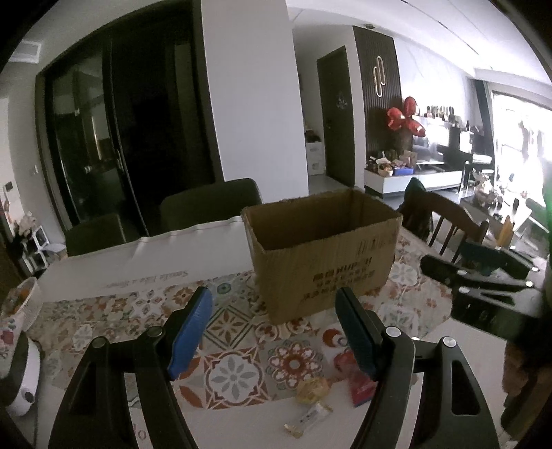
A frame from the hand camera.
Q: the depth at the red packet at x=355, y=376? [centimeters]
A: 21.3 cm
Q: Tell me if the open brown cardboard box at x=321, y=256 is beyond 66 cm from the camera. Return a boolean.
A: false
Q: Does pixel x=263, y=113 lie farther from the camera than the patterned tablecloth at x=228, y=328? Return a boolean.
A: true
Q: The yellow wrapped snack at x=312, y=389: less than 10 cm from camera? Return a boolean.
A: false
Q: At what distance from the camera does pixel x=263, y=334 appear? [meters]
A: 0.312 m
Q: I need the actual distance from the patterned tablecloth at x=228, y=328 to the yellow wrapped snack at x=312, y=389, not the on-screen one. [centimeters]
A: 17.5 cm
